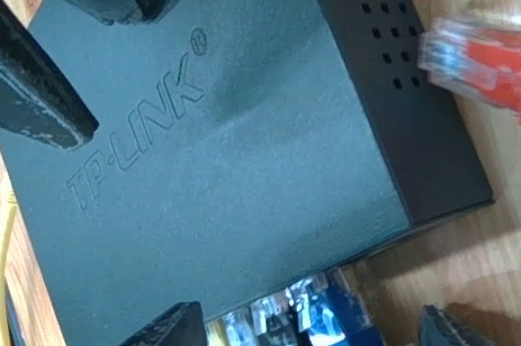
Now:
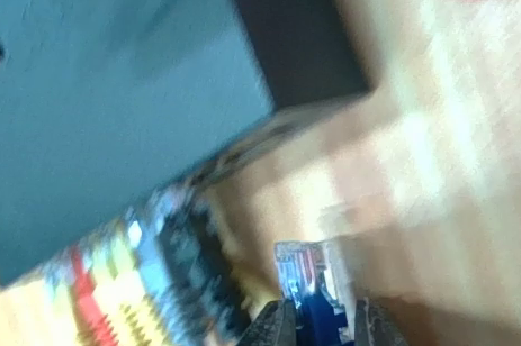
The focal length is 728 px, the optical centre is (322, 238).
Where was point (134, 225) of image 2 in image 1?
[234, 326]
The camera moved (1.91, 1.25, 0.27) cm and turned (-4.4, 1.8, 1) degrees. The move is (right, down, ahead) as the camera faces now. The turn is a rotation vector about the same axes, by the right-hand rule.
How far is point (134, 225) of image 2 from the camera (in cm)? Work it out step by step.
In image 1: (234, 326)
Lens distortion: small
Corrected for the turn = (234, 326) rotated by (4.4, -1.8, -1) degrees = (212, 272)
Shift in x = 212 − 134 = 78 px
Pixels from centre = 212 − 322 = -110 px
Depth = (focal length × move right − pixels from centre × move ahead) / shift = (728 × 1.91 − (-110) × 0.27) / 78 = (1390.48 − (-29.7)) / 78 = 1420.18 / 78 = 18.2 cm
